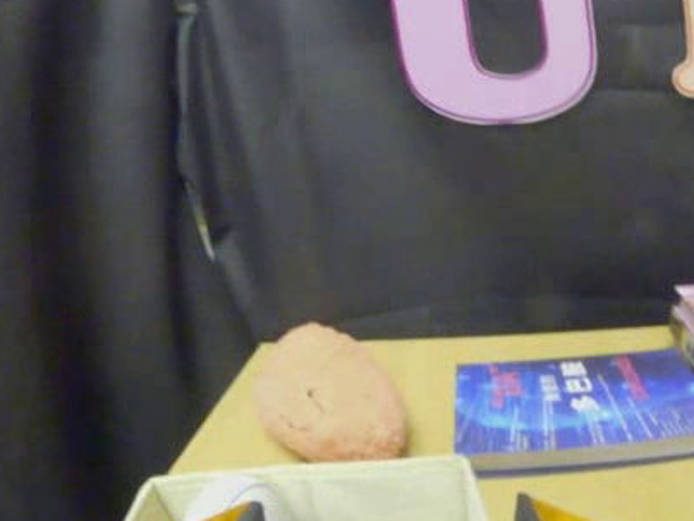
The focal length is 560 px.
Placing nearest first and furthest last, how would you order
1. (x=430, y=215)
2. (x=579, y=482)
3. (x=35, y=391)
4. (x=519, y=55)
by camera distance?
(x=579, y=482), (x=35, y=391), (x=519, y=55), (x=430, y=215)

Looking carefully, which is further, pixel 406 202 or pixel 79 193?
pixel 406 202

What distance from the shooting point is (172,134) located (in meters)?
0.824

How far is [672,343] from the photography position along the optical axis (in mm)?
629

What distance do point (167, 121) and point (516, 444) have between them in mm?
699

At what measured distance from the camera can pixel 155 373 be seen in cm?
80.2

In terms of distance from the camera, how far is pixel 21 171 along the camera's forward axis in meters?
0.621

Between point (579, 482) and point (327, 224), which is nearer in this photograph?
point (579, 482)

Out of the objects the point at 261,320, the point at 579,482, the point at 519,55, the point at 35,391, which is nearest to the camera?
the point at 579,482

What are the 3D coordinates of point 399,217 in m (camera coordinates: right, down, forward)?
(0.077, -0.074, 0.831)

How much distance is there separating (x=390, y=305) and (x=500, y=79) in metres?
0.424

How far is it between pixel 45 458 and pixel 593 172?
34.51 inches

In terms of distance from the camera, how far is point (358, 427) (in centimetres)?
48.7

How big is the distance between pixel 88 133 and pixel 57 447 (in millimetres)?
490

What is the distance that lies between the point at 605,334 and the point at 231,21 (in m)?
0.749

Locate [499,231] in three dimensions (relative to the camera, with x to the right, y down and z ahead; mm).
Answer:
(221, -51, 804)

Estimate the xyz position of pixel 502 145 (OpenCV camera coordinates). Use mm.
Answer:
(216, -190, 761)

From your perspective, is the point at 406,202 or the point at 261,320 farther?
the point at 261,320

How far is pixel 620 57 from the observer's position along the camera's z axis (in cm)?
67.5

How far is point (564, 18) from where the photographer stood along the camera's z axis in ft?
2.218

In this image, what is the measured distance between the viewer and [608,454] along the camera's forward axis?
1.449 ft

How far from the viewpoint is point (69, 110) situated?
2.253ft

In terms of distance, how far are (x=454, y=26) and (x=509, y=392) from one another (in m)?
0.561
